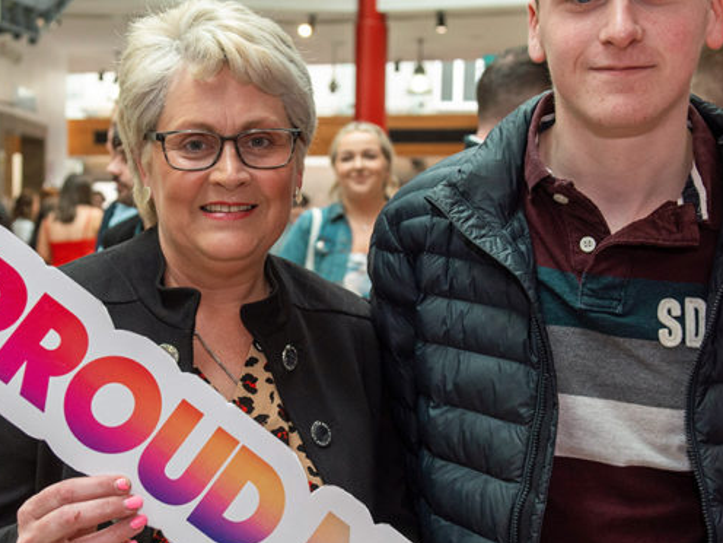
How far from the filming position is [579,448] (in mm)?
1216

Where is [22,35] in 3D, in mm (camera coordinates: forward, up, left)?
(12055, 2678, 3856)

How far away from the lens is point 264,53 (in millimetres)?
1246

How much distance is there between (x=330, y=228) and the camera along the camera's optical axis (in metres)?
3.86

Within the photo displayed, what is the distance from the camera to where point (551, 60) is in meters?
1.23

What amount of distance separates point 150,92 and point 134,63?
0.05m

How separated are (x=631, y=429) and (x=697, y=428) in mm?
69

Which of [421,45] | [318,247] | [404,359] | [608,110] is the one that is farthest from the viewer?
[421,45]

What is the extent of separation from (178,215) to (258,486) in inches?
13.1

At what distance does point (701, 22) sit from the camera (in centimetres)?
121

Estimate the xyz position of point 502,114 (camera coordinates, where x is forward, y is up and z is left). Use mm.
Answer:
(2788, 400, -357)

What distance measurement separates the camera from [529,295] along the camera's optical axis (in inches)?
47.9

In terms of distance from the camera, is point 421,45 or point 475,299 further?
point 421,45

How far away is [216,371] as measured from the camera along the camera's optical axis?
1.30 m

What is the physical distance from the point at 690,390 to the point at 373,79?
11267 mm

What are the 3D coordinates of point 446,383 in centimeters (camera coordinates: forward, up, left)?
(128, -13, -10)

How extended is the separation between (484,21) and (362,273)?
1035 centimetres

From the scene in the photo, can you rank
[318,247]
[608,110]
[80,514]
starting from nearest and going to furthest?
[80,514], [608,110], [318,247]

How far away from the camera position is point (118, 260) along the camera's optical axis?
132 centimetres

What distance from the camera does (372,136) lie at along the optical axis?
3958mm

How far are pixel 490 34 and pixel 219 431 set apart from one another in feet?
44.4

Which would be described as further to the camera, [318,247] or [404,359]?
[318,247]

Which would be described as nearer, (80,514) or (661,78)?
(80,514)
